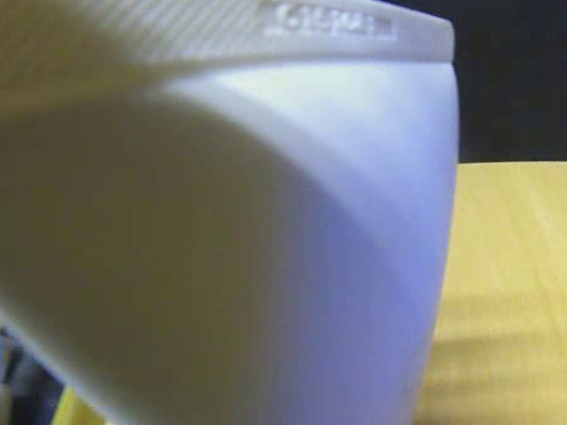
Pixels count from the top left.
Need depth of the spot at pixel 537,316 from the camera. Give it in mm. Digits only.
281
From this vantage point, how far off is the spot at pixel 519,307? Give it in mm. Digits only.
295
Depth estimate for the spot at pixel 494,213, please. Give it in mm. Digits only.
404
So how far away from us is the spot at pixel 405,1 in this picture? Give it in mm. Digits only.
337
